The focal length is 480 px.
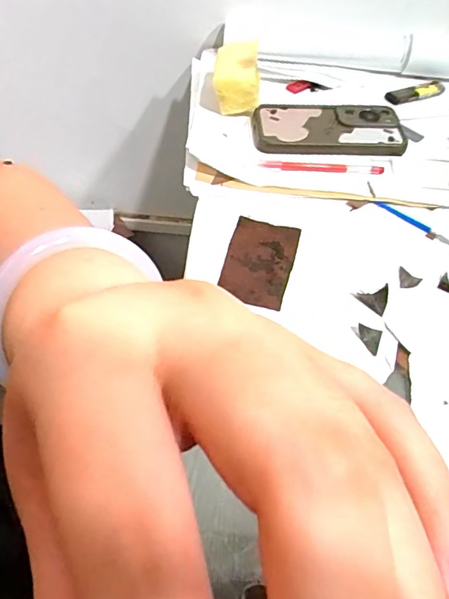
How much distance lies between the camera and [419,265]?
1.350 feet

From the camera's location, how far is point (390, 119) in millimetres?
531

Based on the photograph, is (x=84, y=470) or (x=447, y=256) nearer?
(x=84, y=470)

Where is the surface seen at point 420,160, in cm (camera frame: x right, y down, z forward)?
(20.8, -14.7, 50.6)

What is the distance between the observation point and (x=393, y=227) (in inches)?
17.39

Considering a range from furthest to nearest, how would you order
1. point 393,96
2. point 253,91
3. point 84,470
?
point 393,96
point 253,91
point 84,470

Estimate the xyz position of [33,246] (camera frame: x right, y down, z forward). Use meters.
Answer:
(-0.079, -0.022, 0.198)

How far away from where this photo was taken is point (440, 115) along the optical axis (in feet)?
1.881

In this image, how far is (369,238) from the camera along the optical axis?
1.415 feet

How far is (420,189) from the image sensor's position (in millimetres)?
475

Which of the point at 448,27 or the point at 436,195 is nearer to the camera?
the point at 436,195

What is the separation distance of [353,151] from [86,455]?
0.490 metres

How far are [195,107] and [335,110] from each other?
0.158 m

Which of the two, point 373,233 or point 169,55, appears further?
point 169,55

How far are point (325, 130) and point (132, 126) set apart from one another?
1.348ft

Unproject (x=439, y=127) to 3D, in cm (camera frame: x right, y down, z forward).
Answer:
(25.1, -20.0, 55.8)

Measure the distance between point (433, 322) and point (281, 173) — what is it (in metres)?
0.210

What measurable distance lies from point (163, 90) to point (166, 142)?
9.4cm

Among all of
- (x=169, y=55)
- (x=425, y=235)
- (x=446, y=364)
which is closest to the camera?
(x=446, y=364)

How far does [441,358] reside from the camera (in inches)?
14.06

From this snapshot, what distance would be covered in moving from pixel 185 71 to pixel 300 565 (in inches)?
28.00

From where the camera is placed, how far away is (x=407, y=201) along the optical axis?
1.523 feet

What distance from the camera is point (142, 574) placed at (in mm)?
67
